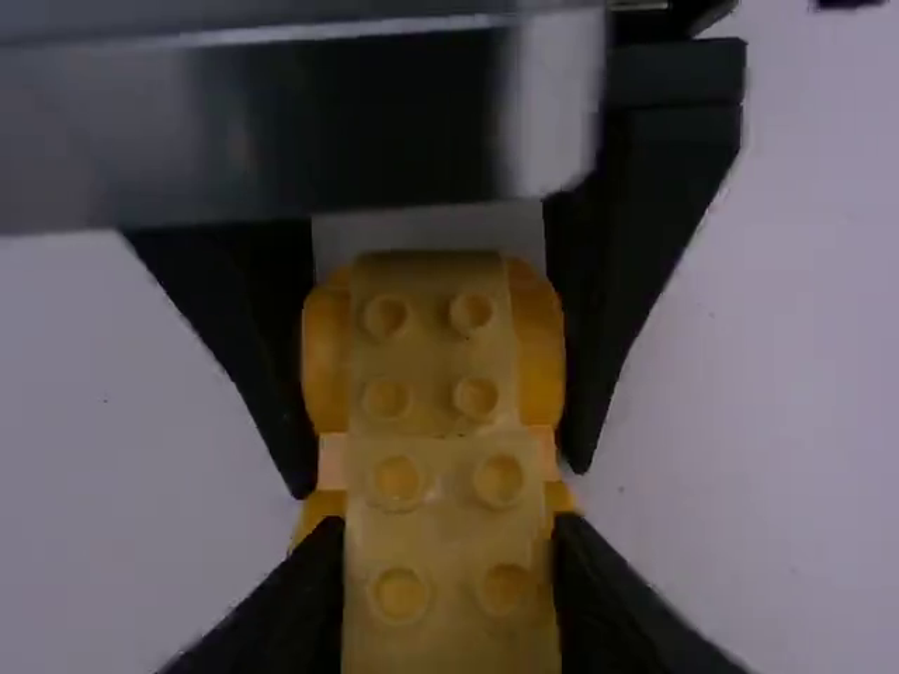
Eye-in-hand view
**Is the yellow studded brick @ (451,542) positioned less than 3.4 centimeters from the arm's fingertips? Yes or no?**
Yes.

